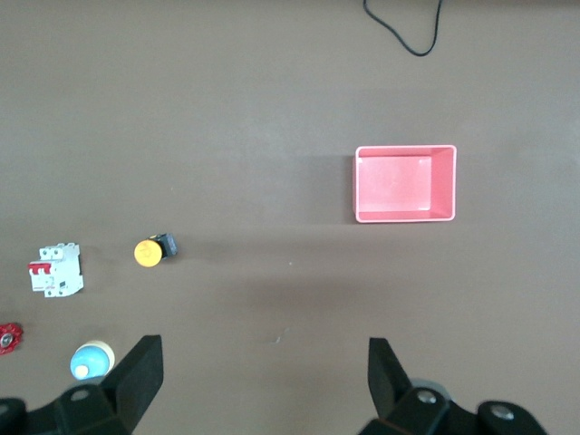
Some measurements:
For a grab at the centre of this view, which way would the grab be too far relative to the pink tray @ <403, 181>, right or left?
left
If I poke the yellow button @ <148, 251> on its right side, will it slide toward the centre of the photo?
no
